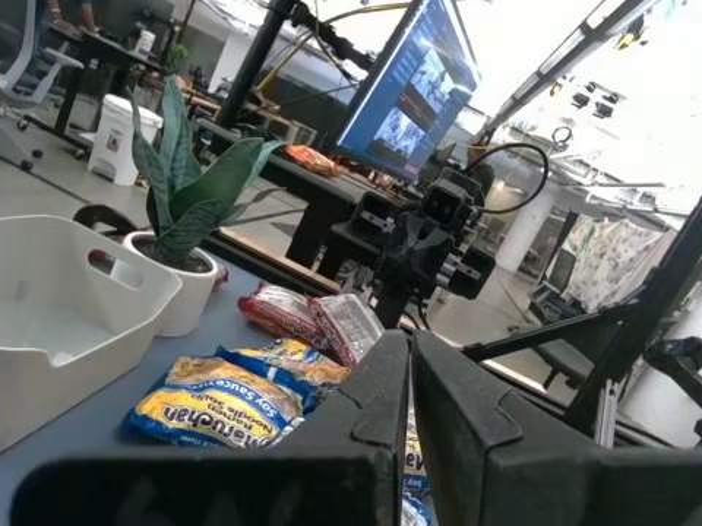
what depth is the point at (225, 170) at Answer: 17.2 in
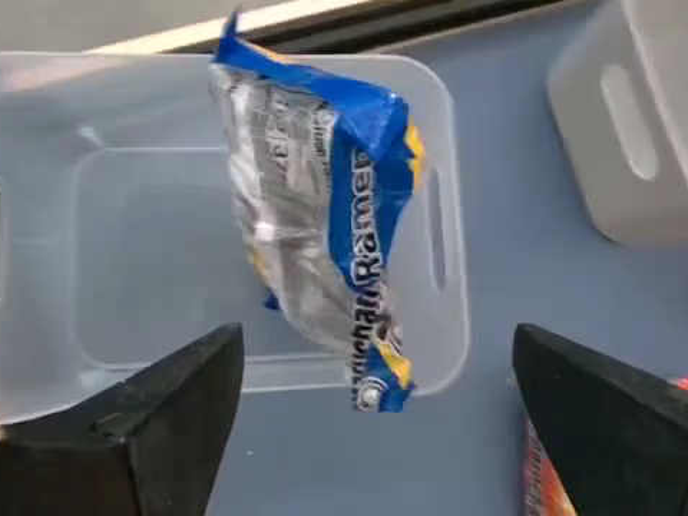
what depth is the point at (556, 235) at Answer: 11.4 in
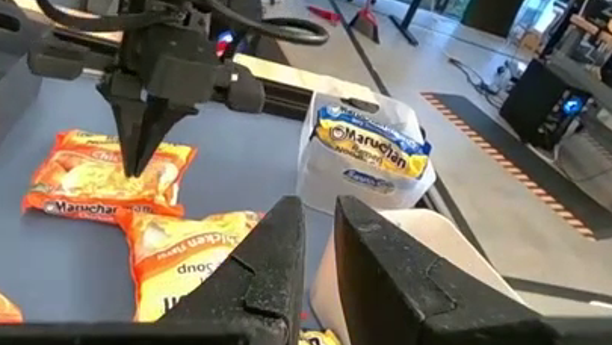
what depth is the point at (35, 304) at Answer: 13.3 in
